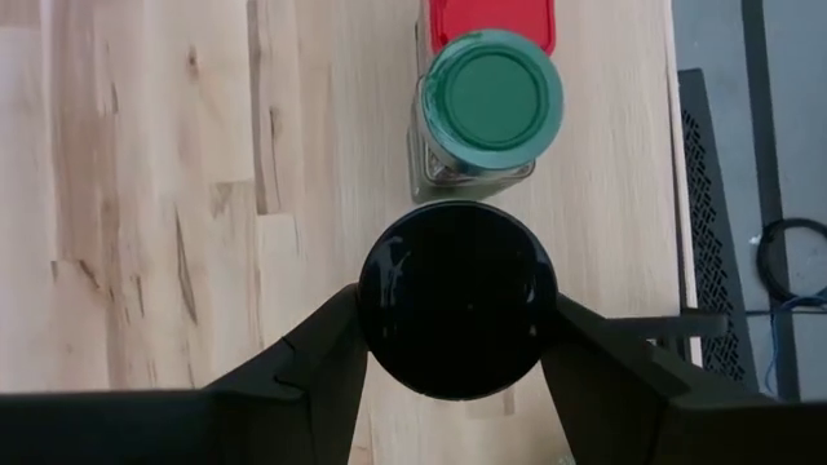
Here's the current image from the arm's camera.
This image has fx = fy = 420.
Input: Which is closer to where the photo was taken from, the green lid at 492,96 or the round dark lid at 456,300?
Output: The round dark lid is closer to the camera.
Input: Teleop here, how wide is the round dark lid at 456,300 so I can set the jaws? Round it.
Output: Approximately 4 centimeters.
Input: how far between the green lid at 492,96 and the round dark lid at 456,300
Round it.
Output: About 7 centimeters apart.
